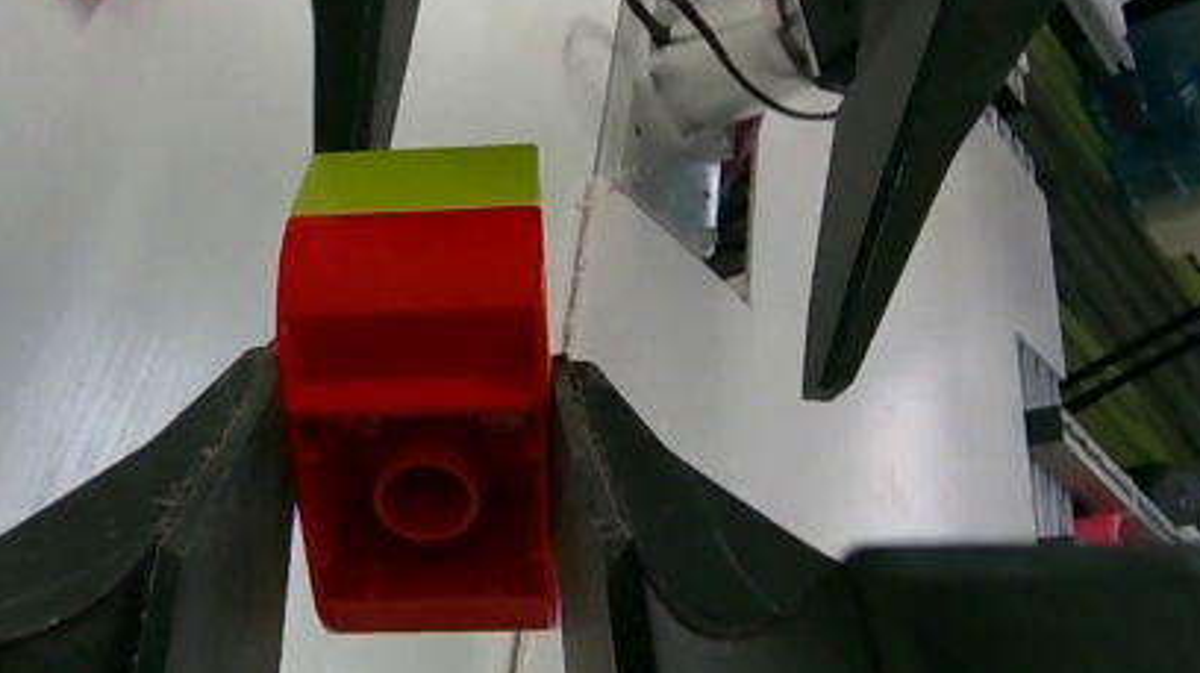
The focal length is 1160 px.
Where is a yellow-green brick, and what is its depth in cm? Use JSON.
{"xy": [413, 180], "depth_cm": 14.8}
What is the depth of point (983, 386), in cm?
84.9
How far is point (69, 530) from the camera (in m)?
0.089
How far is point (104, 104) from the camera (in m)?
0.370
